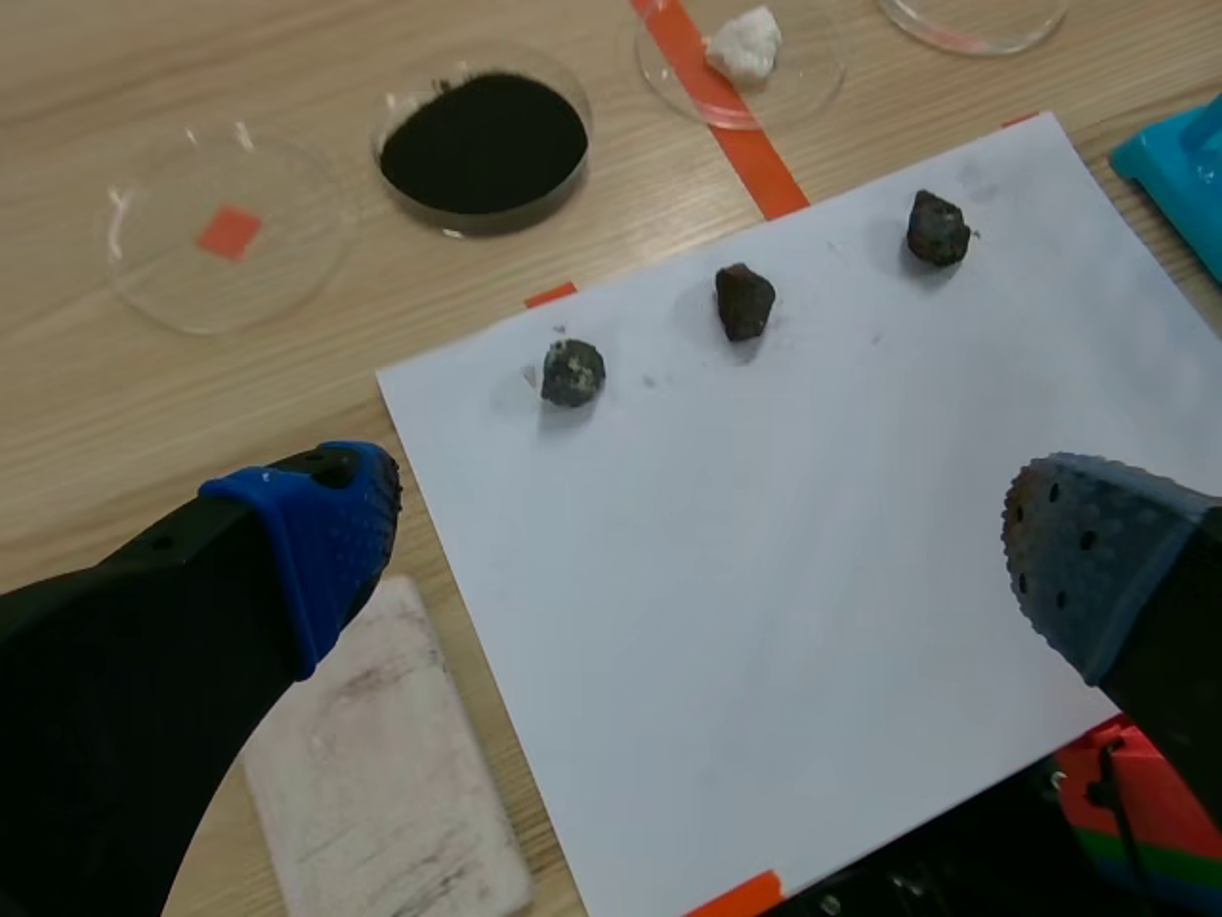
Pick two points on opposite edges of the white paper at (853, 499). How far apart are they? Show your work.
Actual size ≈ 21.3 cm
Endpoints: (746, 229), (971, 795)
Size in the image = √((971 − 746)² + (795 − 229)²) = 609 px
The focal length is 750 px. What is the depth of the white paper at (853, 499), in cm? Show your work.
Distance = focal length × actual size / size in the image = 750 × 21.3 / 609 = 26.2 cm
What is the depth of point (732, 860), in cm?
21.9
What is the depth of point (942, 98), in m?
0.32
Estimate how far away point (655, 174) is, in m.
0.30
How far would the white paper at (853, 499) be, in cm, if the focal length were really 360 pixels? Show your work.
Distance = focal length × actual size / size in the image = 360 × 21.3 / 609 = 12.6 cm
